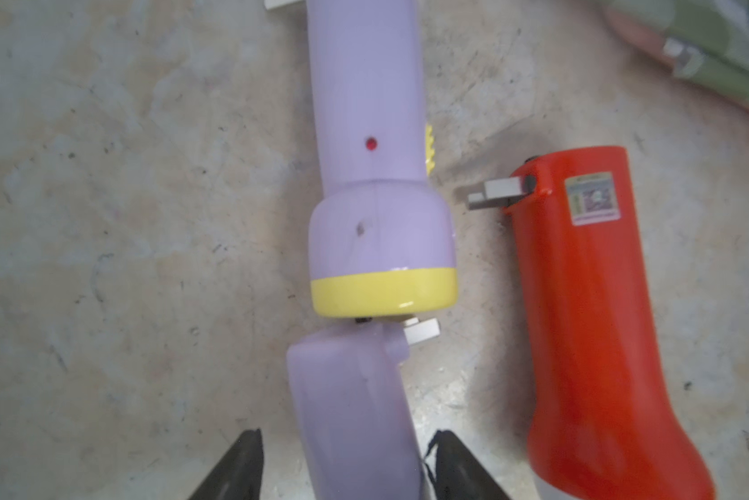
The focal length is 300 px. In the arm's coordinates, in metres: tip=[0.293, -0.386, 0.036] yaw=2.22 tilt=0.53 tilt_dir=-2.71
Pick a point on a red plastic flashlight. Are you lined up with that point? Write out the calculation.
Red plastic flashlight: at (588, 332)
Going straight down, the gripper lands at: (339, 439)
Error right in the picture ≈ 0.076 m
Error up in the picture ≈ 0.033 m
Picture right, in the arm's axes = (cos(yaw), sin(yaw)) = (cos(2.22), sin(2.22)) = (-0.605, 0.797)
Picture up, in the arm's axes = (-sin(yaw), cos(yaw)) = (-0.797, -0.605)
Move = error right * picture right + error up * picture up = 0.076 * (-0.605, 0.797) + 0.033 * (-0.797, -0.605) = (-0.072, 0.041) m
Goal = tip + move = (0.293, -0.386) + (-0.072, 0.041) = (0.221, -0.345) m
Length of the move = sqrt((-0.072)^2 + 0.041^2) = 0.083 m
Lined up (within 0.02 m)? 0.083 >= 0.02, so no
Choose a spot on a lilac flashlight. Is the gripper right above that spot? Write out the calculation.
Lilac flashlight: at (341, 379)
Going straight down, the gripper lands at: (339, 439)
Error right in the picture ≈ -0.001 m
Error up in the picture ≈ 0.021 m
Picture right, in the arm's axes = (cos(yaw), sin(yaw)) = (cos(2.22), sin(2.22)) = (-0.605, 0.797)
Picture up, in the arm's axes = (-sin(yaw), cos(yaw)) = (-0.797, -0.605)
Move = error right * picture right + error up * picture up = -0.001 * (-0.605, 0.797) + 0.021 * (-0.797, -0.605) = (-0.016, -0.014) m
Goal = tip + move = (0.293, -0.386) + (-0.016, -0.014) = (0.277, -0.400) m
Length of the move = sqrt((-0.016)^2 + (-0.014)^2) = 0.021 m
Lined up (within 0.02 m)? 0.021 >= 0.02, so no
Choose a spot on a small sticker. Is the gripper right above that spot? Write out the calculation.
Small sticker: at (593, 198)
Going straight down, the gripper lands at: (339, 439)
Error right in the picture ≈ 0.079 m
Error up in the picture ≈ 0.072 m
Picture right, in the arm's axes = (cos(yaw), sin(yaw)) = (cos(2.22), sin(2.22)) = (-0.605, 0.797)
Picture up, in the arm's axes = (-sin(yaw), cos(yaw)) = (-0.797, -0.605)
Move = error right * picture right + error up * picture up = 0.079 * (-0.605, 0.797) + 0.072 * (-0.797, -0.605) = (-0.105, 0.019) m
Goal = tip + move = (0.293, -0.386) + (-0.105, 0.019) = (0.188, -0.367) m
Length of the move = sqrt((-0.105)^2 + 0.019^2) = 0.107 m
Lined up (within 0.02 m)? 0.107 >= 0.02, so no
